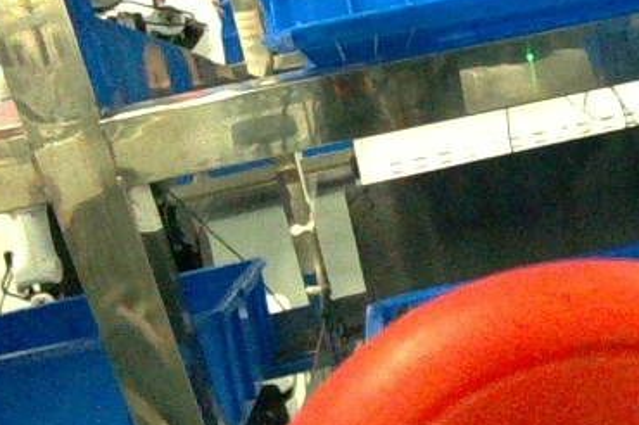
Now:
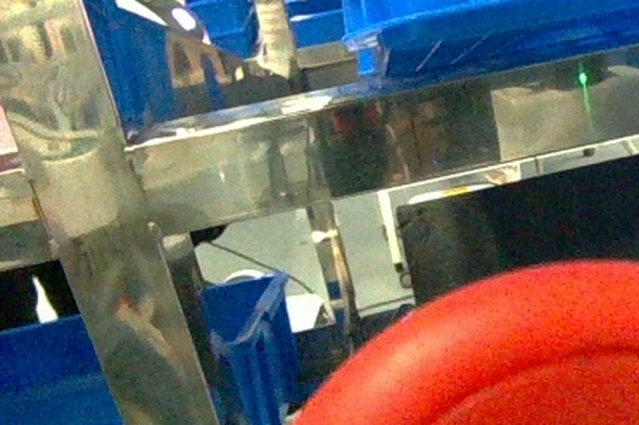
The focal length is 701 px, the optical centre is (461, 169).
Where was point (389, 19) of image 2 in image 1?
[293, 29]
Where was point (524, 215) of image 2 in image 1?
[455, 195]
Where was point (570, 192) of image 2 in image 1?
[496, 176]
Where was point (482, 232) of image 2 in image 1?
[419, 208]
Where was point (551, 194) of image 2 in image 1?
[478, 178]
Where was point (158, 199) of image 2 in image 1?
[119, 161]
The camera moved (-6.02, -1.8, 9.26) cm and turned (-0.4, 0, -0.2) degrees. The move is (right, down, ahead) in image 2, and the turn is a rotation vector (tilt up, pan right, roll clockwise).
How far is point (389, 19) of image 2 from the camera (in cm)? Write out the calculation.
Match in image 1: (293, 29)
Lens distortion: small
Without the rotation = (293, 29) rotated by (0.4, 0, 0.2) degrees = (293, 23)
Shift in x = 293 - 389 = -96 px
Pixels from centre = 293 - 461 = -168 px
Depth = (focal length × move right - pixels from centre × move ahead) / shift = (701 × (-6.02) - (-168) × 9.26) / (-96) = (-4220.02 - (-1555.68)) / (-96) = -2664.34 / (-96) = 27.8 cm
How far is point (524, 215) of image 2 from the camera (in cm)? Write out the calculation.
Match in image 1: (455, 195)
Lens distortion: small
Without the rotation = (455, 195) rotated by (0.4, 0, 0.2) degrees = (455, 190)
Shift in x = 455 - 524 = -69 px
Pixels from centre = 455 - 461 = -6 px
Depth = (focal length × move right - pixels from centre × move ahead) / shift = (701 × (-6.02) - (-6) × 9.26) / (-69) = (-4220.02 - (-55.56)) / (-69) = -4164.46 / (-69) = 60.4 cm
